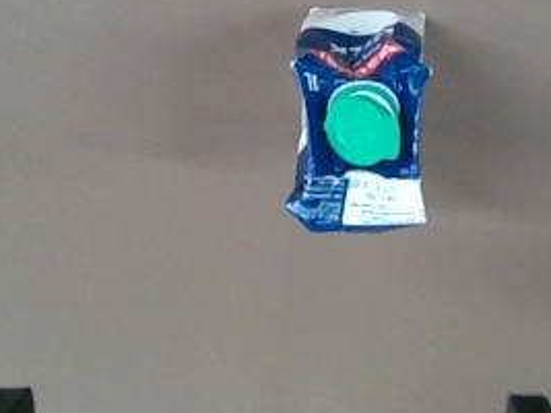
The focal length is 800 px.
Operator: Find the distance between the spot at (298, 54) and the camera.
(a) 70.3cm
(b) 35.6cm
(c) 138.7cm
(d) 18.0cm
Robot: b
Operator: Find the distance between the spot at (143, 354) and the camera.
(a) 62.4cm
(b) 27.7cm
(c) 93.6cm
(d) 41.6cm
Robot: a
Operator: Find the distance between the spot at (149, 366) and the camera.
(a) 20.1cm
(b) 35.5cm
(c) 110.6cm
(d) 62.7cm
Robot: d
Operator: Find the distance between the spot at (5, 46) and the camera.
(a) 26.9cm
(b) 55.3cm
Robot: b
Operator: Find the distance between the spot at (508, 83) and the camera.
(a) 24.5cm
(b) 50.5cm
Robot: b
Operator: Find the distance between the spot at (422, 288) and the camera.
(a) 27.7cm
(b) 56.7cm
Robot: b
